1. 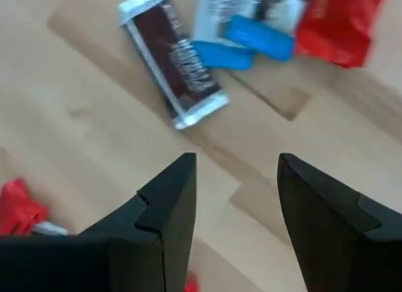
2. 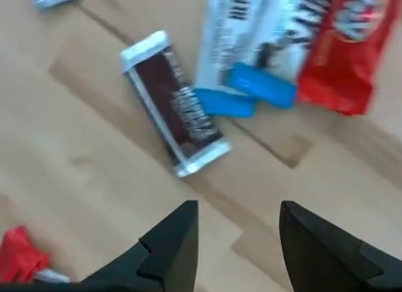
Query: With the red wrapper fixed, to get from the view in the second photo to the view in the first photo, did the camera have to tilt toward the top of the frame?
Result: No.
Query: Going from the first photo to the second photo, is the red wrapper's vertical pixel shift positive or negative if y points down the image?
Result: Positive.
